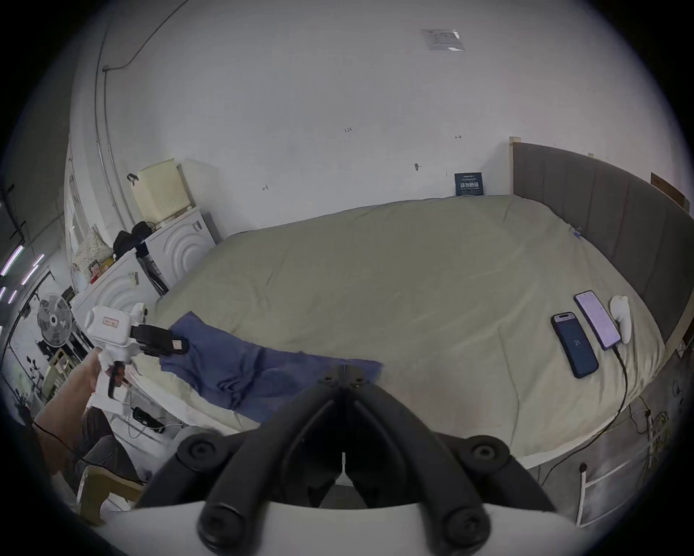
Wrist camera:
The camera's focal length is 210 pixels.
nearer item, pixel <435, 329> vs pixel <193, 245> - Pixel <435, 329>
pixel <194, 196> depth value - 136cm
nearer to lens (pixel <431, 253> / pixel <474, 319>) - Pixel <474, 319>
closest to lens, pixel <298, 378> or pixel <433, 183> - Pixel <298, 378>
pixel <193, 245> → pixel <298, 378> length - 145cm
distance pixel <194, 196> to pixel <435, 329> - 196cm
